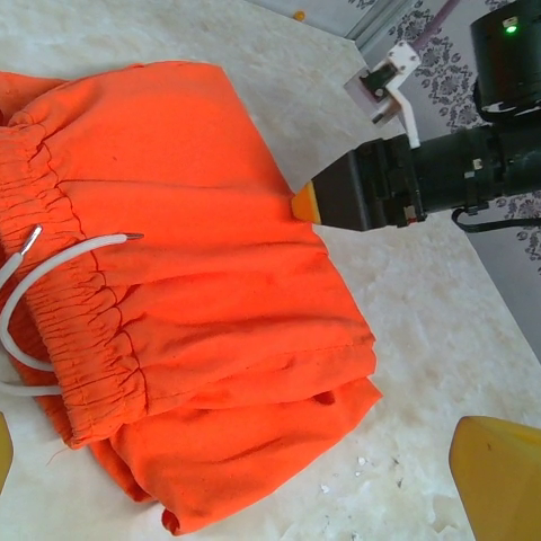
Question: my fingertips and the red-orange fabric at pixel [205, 343], less than 3 inches apart? True or false?
Answer: false

